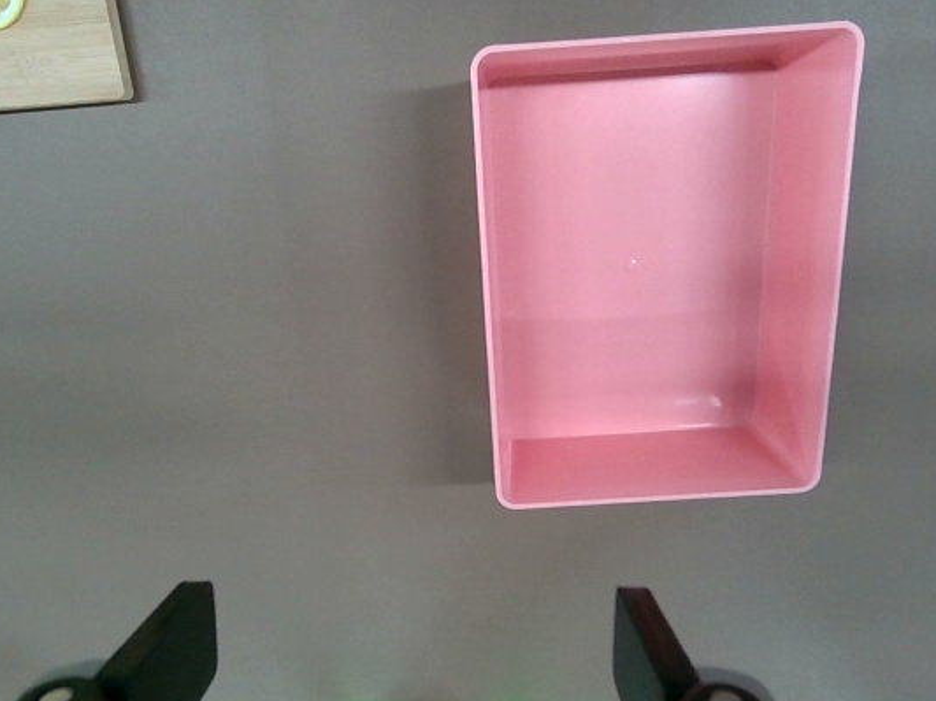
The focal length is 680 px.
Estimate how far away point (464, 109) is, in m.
0.520
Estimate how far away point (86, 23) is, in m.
0.491
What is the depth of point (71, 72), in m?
0.501
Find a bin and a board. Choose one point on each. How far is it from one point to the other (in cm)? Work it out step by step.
Bin: pixel (669, 262), depth ≈ 55.3 cm
Board: pixel (6, 34), depth ≈ 49.3 cm
Difference in the image plane ≈ 52.7 cm
Depth difference = 55.3 - 49.3 = 6.0 cm
Distance = √(difference in the image plane² + depth difference²) = √(52.7² + 6.0²) = 53.0 cm
